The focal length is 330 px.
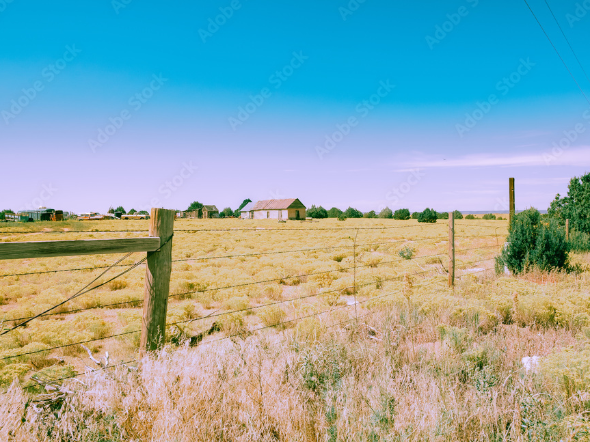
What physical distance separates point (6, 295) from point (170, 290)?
4.40 meters

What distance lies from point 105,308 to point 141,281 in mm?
2753

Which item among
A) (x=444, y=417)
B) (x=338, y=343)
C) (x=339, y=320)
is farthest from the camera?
(x=339, y=320)

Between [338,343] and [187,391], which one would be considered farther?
[338,343]

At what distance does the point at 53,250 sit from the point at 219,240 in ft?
78.4

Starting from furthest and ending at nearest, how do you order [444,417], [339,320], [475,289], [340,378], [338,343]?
[475,289], [339,320], [338,343], [340,378], [444,417]

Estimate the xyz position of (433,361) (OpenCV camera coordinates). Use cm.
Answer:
(136, 138, 323)

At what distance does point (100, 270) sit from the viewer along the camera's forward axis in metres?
13.7

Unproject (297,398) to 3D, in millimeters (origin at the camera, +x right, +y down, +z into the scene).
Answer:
(20, 1376, 2586)

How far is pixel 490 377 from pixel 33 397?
3674 mm

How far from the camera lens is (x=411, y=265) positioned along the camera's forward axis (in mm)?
11803

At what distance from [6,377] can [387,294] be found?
5.55 meters

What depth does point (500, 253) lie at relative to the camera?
13312mm

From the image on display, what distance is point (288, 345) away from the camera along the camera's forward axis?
141 inches

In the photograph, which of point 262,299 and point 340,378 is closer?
point 340,378

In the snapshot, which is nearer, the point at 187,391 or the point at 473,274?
the point at 187,391

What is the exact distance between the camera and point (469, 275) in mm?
8277

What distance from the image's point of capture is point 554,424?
84.0 inches

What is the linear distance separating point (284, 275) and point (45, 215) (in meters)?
64.4

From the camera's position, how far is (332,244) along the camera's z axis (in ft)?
66.3

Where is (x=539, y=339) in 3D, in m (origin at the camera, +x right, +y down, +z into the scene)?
(3.02, 1.46, 4.01)

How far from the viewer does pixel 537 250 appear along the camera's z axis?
836cm

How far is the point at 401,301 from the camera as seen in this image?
5.43m
